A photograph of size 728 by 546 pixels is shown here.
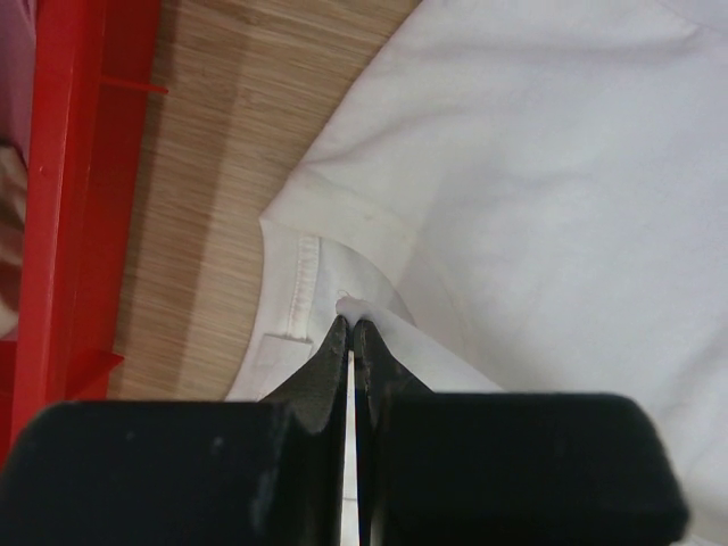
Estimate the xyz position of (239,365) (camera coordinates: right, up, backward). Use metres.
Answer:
(-0.071, -0.051, -0.252)

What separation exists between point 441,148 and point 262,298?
11.9cm

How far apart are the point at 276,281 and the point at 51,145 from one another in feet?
0.375

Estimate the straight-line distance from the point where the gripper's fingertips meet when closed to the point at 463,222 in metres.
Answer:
0.094

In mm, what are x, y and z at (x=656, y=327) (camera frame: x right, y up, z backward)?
(146, -26, -221)

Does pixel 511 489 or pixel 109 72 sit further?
pixel 109 72

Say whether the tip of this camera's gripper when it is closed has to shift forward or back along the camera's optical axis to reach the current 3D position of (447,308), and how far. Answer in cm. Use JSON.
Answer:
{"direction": "forward", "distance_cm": 8.0}

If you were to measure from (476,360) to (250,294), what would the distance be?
0.409ft

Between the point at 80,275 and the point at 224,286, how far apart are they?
67mm

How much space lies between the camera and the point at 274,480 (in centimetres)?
3.3

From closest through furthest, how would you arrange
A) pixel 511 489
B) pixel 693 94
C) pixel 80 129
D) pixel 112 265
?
1. pixel 511 489
2. pixel 80 129
3. pixel 693 94
4. pixel 112 265

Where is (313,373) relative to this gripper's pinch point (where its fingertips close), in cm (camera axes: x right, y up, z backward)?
(-0.8, -0.3, 5.2)

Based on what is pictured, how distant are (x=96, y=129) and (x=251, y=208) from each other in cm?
7.5

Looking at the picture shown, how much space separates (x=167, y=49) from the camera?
20.7cm

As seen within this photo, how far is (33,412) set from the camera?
17.7 cm

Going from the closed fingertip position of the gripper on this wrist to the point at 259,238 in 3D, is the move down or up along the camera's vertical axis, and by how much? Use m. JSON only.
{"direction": "up", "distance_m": 0.037}

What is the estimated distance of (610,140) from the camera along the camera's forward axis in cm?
19.9

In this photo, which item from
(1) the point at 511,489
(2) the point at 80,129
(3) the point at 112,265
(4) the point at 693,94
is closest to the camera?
(1) the point at 511,489

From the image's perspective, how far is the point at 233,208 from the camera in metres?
0.226

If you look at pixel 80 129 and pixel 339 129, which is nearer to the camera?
pixel 80 129

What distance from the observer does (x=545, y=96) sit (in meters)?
0.196

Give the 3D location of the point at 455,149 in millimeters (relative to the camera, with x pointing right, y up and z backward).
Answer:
(42, 58, -207)

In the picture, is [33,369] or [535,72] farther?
[535,72]

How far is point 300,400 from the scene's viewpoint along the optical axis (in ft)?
0.267

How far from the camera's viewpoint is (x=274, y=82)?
0.206 meters

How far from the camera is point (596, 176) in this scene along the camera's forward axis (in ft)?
0.668
